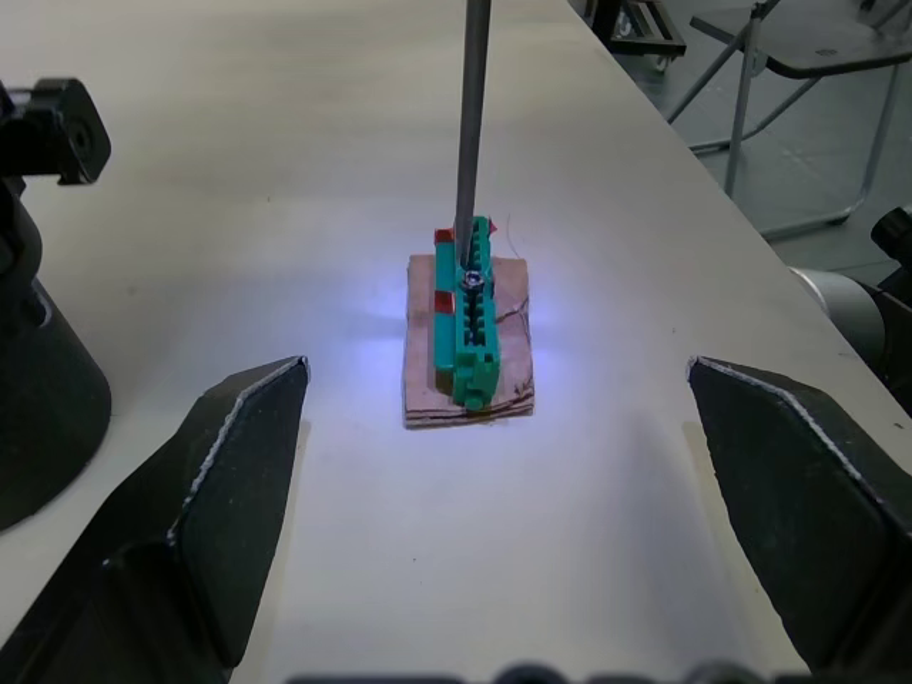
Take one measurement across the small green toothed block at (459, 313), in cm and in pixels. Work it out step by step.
Real span ~ 1.2 cm
Endpoints: (435, 313), (495, 313)
Apparent span = 495 - 435 = 60 px
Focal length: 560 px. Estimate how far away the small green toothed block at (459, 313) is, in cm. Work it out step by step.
Distance from the camera = focal length * real span / apparent span = 560 * 1.2 / 60 = 11.2 cm
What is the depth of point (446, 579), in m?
0.088
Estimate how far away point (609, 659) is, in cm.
8.1
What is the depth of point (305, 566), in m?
0.088
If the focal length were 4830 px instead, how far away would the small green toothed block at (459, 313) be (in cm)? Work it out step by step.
Distance from the camera = focal length * real span / apparent span = 4830 * 1.2 / 60 = 96.6 cm
